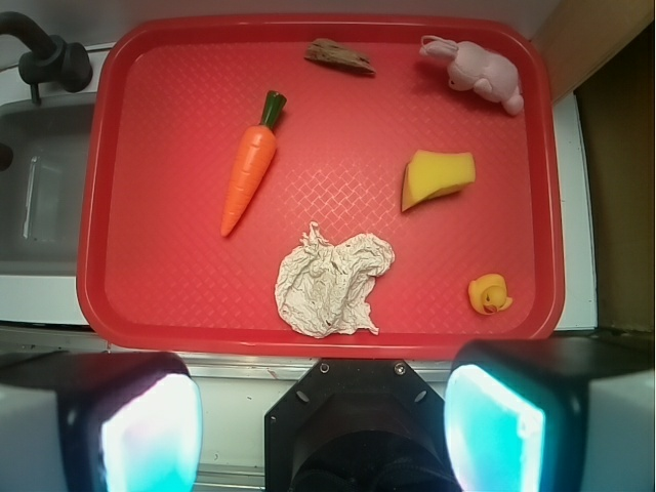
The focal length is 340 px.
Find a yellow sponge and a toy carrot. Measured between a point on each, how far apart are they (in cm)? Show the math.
Yellow sponge: at (437, 177), depth ≈ 27.6 cm
Toy carrot: at (250, 165), depth ≈ 29.2 cm
Offset in the image plane ≈ 15.7 cm
Depth offset = 29.2 - 27.6 = 1.6 cm
Total distance = sqrt(offset in the image plane^2 + depth offset^2) = sqrt(15.7^2 + 1.6^2) = 15.8 cm
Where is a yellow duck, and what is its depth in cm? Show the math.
Position in the image: (489, 295)
Edge pixels: (470, 299), (506, 289)
Size in pixels = sqrt((506 - 470)^2 + (299 - 289)^2) = 37 px
Physical size ≈ 2.9 cm
Distance = focal length * physical size / size in pixels = 340 * 2.9 / 37 = 26.6 cm
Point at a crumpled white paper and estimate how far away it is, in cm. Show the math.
Position in the image: (330, 282)
Edge pixels: (320, 338), (341, 242)
Size in pixels = sqrt((341 - 320)^2 + (338 - 242)^2) = 98 px
Physical size ≈ 8.1 cm
Distance = focal length * physical size / size in pixels = 340 * 8.1 / 98 = 28.1 cm
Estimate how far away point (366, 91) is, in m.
0.310
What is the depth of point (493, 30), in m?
0.293
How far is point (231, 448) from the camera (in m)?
0.289
